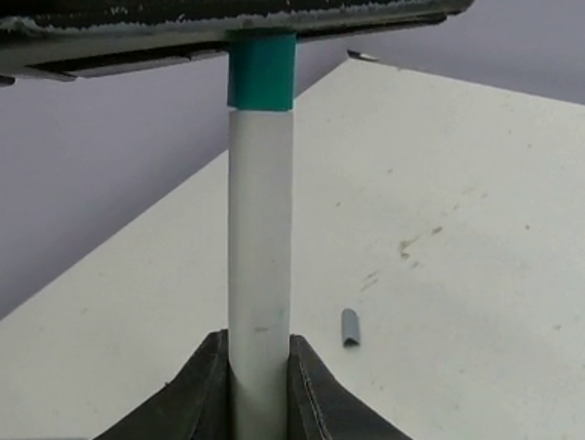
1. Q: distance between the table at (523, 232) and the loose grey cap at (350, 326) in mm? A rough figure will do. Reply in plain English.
I get 158 mm.
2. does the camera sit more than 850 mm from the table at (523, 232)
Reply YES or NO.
NO.
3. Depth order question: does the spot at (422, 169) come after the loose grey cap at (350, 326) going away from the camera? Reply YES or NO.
YES.
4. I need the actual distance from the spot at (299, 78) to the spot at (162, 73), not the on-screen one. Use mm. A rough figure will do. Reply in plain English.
It comes to 200 mm.
